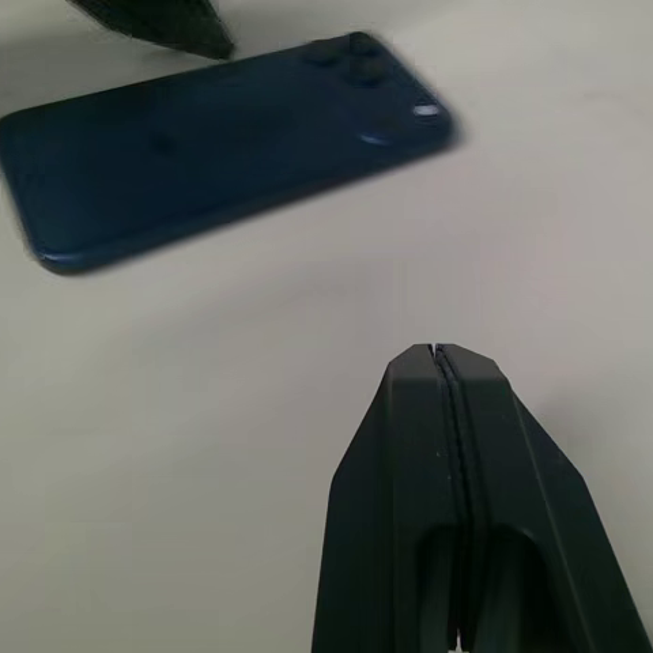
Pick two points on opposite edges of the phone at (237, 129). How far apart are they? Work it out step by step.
Actual span: about 15.8 cm
Opposite edges: (15, 204), (409, 72)
Apparent span = sqrt((409 - 15)^2 + (204 - 72)^2) = 416 px
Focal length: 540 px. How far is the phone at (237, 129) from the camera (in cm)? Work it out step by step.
Distance from the camera = focal length * actual span / apparent span = 540 * 15.8 / 416 = 20.5 cm
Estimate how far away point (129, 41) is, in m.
0.233
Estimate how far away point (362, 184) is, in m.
0.202
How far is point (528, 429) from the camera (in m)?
0.071
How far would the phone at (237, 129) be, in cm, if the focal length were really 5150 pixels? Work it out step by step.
Distance from the camera = focal length * actual span / apparent span = 5150 * 15.8 / 416 = 195.6 cm
